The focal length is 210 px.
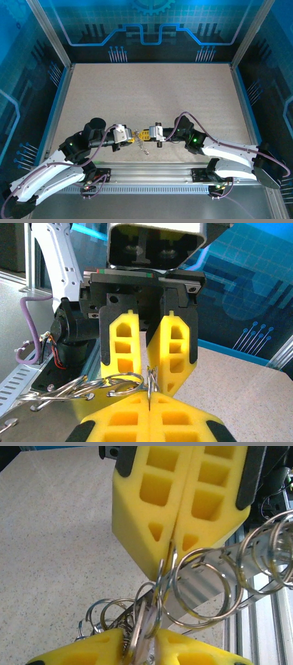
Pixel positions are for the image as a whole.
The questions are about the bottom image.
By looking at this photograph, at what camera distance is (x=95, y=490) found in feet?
1.752

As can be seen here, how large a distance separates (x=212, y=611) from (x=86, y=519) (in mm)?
323

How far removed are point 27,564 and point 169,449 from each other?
1.403 ft

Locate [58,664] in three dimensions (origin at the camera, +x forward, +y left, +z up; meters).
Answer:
(0.060, 0.026, -0.032)

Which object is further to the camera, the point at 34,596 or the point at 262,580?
the point at 34,596

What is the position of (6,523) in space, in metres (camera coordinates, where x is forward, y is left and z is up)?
(0.513, 0.349, 0.079)

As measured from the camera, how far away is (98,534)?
0.439 m

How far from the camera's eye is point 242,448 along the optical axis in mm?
80

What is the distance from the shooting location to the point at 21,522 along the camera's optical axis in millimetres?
508

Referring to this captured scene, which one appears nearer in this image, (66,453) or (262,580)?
(262,580)

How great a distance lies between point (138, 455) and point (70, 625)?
0.312m

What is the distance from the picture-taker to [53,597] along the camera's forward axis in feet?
1.187

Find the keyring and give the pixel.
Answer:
(158,594)

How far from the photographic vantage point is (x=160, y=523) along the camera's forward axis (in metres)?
0.073

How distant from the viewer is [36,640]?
0.318m

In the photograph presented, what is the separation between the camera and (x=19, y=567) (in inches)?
16.40

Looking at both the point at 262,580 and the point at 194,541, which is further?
the point at 262,580

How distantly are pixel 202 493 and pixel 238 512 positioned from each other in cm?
1.5
